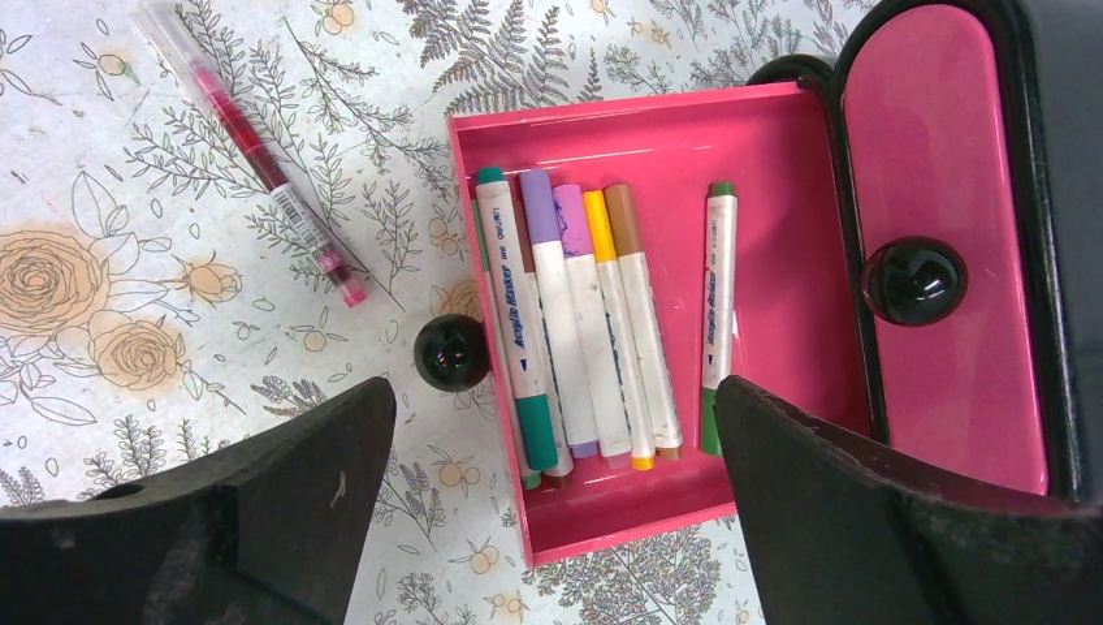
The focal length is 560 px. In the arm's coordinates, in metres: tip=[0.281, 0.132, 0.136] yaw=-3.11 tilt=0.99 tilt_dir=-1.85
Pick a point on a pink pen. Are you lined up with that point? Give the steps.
Pink pen: at (189, 70)
Going straight down, the gripper lands at: (490, 377)
Gap right in the picture: about -0.106 m
Gap up in the picture: about 0.123 m
Picture right, in the arm's axes = (cos(yaw), sin(yaw)) = (cos(-3.11), sin(-3.11)) = (-1.000, -0.032)
Picture up, in the arm's axes = (-sin(yaw), cos(yaw)) = (0.032, -1.000)
Move = gap right * picture right + gap up * picture up = -0.106 * (-1.000, -0.032) + 0.123 * (0.032, -1.000) = (0.110, -0.120) m
New position = tip + move = (0.281, 0.132) + (0.110, -0.120) = (0.391, 0.012) m
Distance to move = sqrt(0.110^2 + (-0.120)^2) = 0.163 m
Lined up (within 0.02 m)? 0.163 >= 0.02, so no
